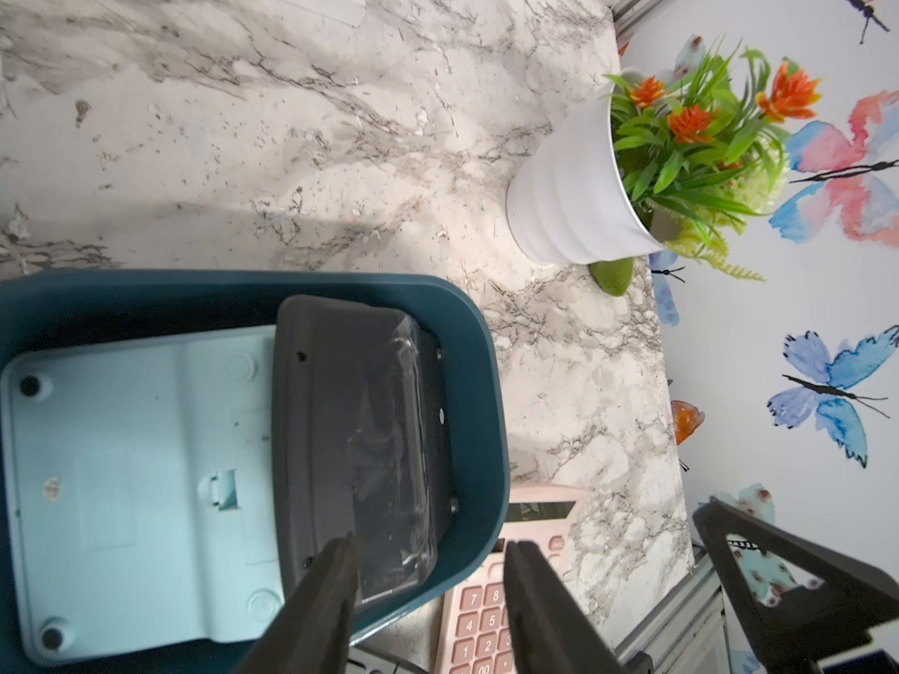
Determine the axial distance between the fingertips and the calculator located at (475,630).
3.6 inches.
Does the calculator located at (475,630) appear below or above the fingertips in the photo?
Below.
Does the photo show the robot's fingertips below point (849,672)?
No.
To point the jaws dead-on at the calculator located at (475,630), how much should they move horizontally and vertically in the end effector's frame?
1.3 inches to the right, then 8.1 inches down.
